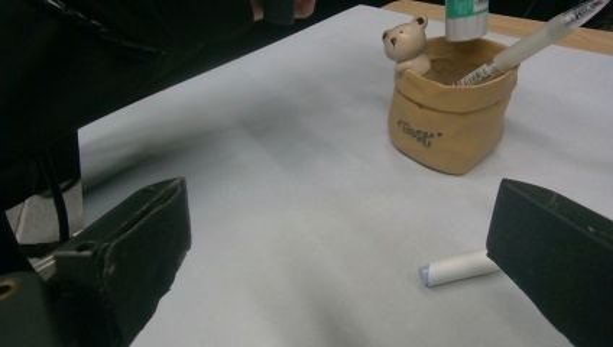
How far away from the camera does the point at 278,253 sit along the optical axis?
22.0cm

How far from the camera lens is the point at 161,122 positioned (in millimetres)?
397

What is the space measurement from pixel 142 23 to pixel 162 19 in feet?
0.045

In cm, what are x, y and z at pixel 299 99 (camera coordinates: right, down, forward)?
(-0.7, -8.7, 36.9)

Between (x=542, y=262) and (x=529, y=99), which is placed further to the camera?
(x=529, y=99)

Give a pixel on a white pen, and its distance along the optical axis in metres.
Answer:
[531, 39], 0.159 metres

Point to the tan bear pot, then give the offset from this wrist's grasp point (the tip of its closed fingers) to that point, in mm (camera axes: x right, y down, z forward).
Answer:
[447,123], offset (85, -39, 96)

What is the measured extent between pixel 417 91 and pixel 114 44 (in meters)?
0.209

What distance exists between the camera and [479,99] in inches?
7.49

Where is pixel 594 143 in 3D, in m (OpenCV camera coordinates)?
(0.215, -0.022, 0.232)

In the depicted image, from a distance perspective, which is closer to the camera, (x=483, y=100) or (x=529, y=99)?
(x=483, y=100)

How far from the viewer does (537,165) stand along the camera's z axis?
22.9 centimetres

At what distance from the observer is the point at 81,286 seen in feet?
0.183

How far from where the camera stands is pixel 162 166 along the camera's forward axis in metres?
0.325

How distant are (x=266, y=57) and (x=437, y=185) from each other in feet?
1.139

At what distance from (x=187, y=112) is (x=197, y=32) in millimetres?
189

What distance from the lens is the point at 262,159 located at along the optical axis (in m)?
0.301

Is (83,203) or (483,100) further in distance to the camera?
(83,203)

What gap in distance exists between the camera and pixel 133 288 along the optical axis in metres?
0.064
